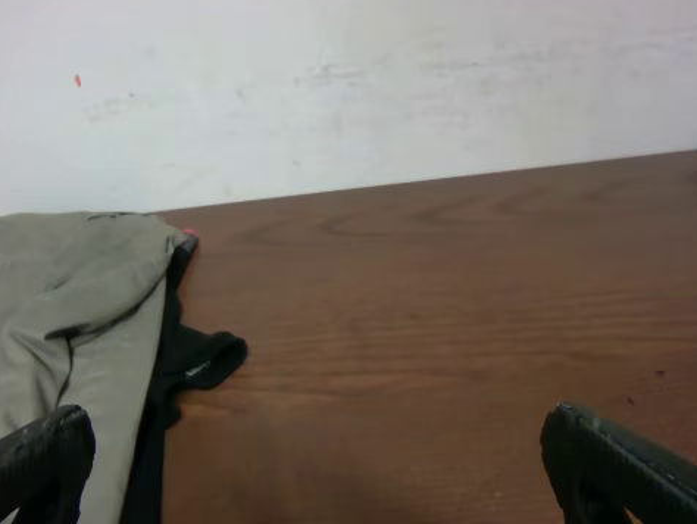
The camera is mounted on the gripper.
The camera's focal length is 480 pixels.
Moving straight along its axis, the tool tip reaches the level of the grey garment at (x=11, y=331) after 7.0 inches.
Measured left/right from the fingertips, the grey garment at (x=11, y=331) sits 7.7 inches left.
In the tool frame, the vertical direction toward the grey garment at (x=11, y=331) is down.
